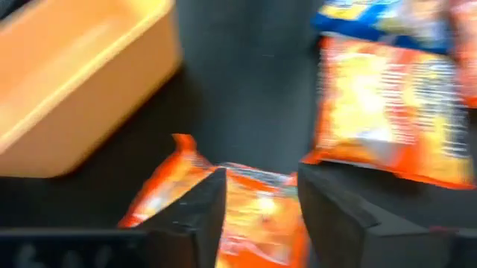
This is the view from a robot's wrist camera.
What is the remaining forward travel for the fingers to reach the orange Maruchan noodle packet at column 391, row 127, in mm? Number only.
74
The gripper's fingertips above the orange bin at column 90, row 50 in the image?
no
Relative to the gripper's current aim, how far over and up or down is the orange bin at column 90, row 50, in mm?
left by 179 / up by 54
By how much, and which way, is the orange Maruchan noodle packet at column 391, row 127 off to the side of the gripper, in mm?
right by 102
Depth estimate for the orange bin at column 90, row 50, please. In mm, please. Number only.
267
